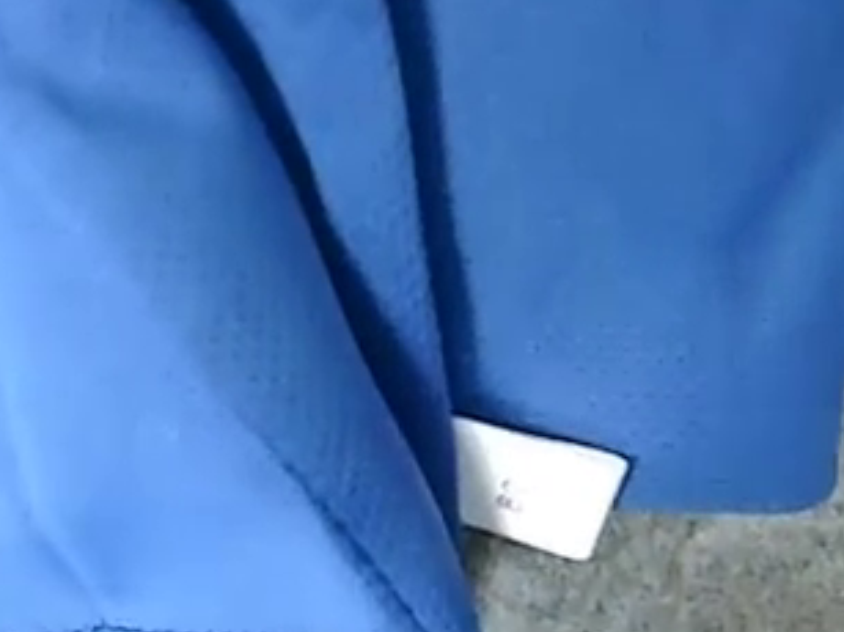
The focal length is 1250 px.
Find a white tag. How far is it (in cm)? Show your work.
Pixel: (540, 490)
Edges: (460, 468), (608, 511)
Span in pixels = sqrt((608 - 460)^2 + (511 - 468)^2) = 154 px
Actual span: about 1.7 cm
Distance = focal length * actual span / span in pixels = 1250 * 1.7 / 154 = 13.8 cm
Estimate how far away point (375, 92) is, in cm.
12.0
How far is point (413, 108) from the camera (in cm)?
12.4
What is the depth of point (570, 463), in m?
0.136
